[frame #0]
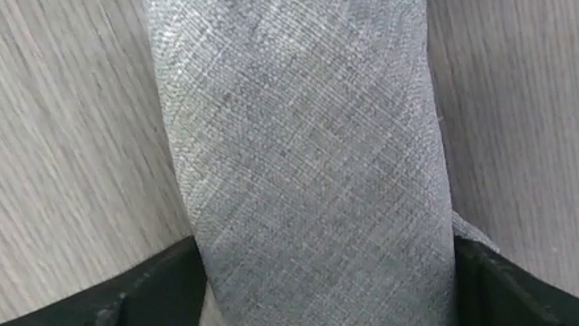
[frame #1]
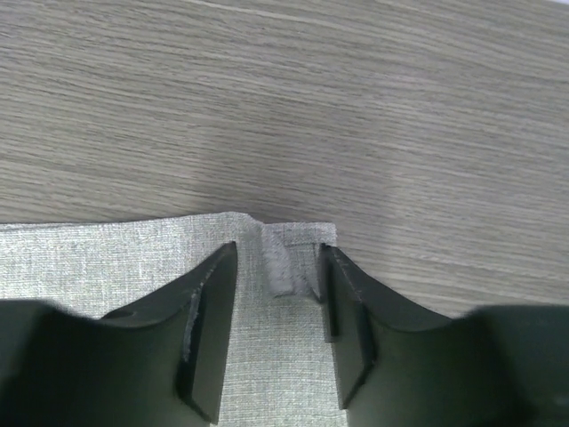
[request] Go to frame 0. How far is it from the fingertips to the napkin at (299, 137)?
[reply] The Euclidean distance from the gripper fingertips to the napkin at (299, 137) is 46 millimeters.
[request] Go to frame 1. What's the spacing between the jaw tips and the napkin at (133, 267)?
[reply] The straight-line distance between the gripper tips and the napkin at (133, 267) is 69 millimeters.
